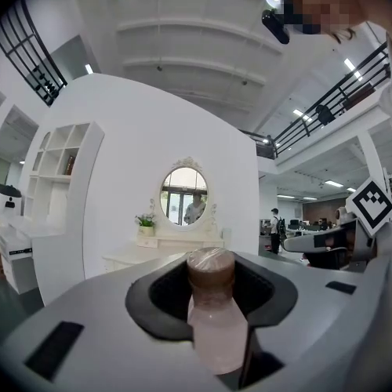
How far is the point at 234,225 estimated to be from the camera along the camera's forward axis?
111.5 centimetres

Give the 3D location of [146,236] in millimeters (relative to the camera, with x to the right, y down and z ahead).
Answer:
(-398, 317, 894)

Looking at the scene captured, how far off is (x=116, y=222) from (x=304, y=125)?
13.902 feet

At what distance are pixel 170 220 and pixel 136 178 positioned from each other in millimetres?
514

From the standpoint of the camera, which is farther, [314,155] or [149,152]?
[314,155]

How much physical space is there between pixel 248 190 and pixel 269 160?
8.584ft

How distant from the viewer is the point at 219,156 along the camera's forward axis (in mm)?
1225

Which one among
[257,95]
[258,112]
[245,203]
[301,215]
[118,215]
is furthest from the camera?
[301,215]

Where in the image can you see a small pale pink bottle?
(215, 323)

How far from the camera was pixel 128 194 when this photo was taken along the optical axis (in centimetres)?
107.2

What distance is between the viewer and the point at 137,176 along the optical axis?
3.631ft

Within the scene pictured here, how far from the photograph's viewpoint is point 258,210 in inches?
46.85

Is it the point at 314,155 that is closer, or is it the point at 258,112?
the point at 314,155

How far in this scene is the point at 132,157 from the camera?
3.745 ft

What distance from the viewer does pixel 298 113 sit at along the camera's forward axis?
3376 mm

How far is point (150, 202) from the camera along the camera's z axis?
1.069m

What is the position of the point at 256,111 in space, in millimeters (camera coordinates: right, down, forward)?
(2533, -3735, 4041)

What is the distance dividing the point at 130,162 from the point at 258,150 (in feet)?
11.015
